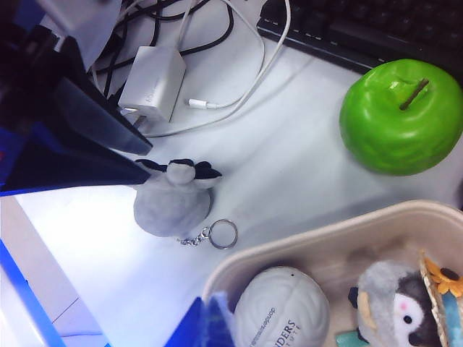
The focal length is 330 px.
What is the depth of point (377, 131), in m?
0.216
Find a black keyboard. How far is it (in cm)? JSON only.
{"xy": [357, 35], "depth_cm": 27.7}
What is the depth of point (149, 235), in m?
0.296
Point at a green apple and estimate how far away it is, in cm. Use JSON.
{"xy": [401, 119], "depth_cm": 21.1}
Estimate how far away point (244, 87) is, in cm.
32.8
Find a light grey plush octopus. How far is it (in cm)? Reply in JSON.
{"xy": [172, 202], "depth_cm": 24.0}
